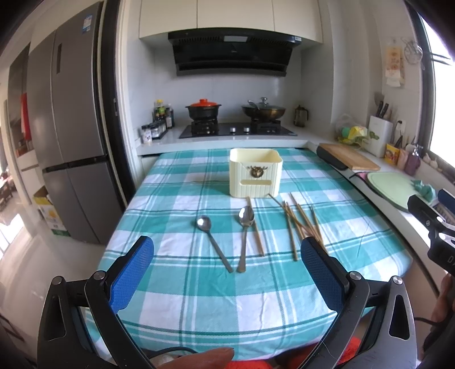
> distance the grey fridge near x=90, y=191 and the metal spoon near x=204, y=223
approximately 39.9 in
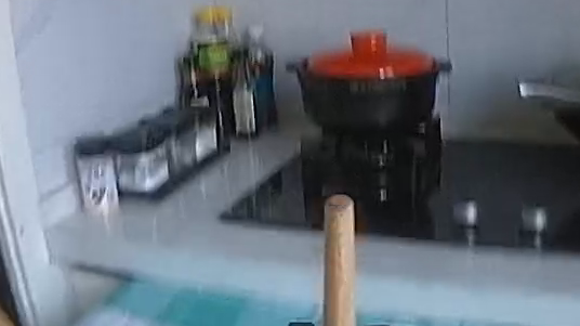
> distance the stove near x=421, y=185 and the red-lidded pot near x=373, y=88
approximately 6.5 in
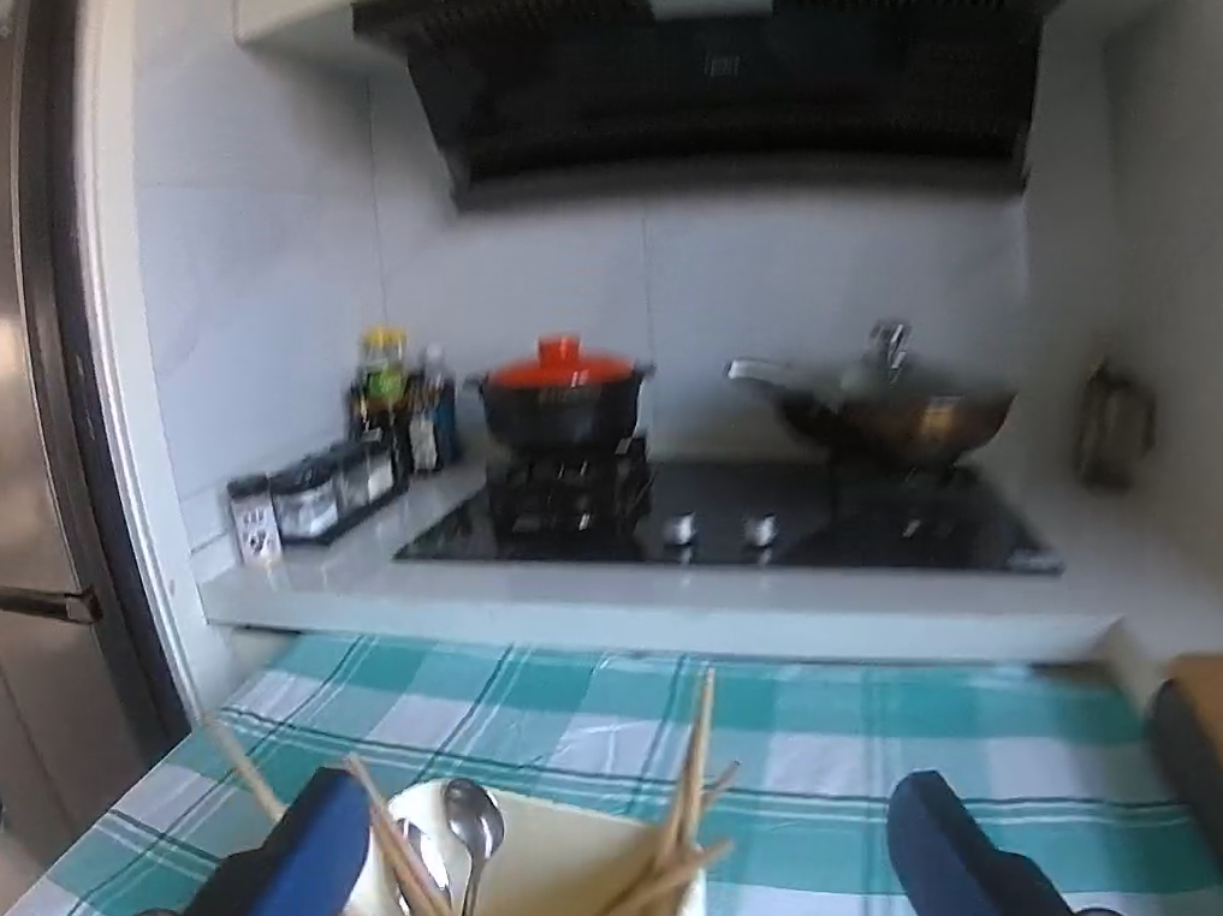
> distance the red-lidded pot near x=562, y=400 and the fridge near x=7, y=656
approximately 41.8 in
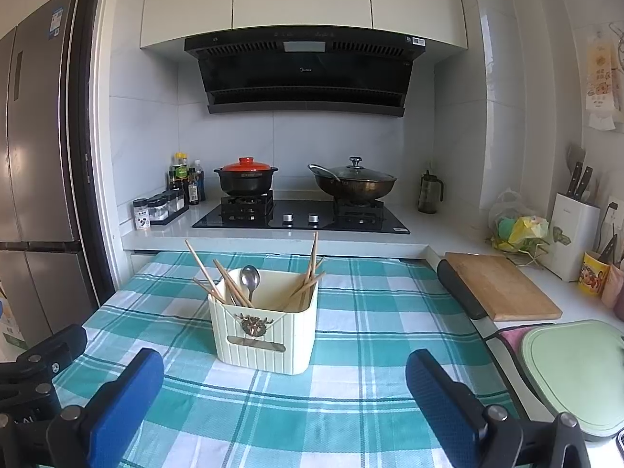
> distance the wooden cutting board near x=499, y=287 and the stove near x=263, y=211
approximately 33.3 in
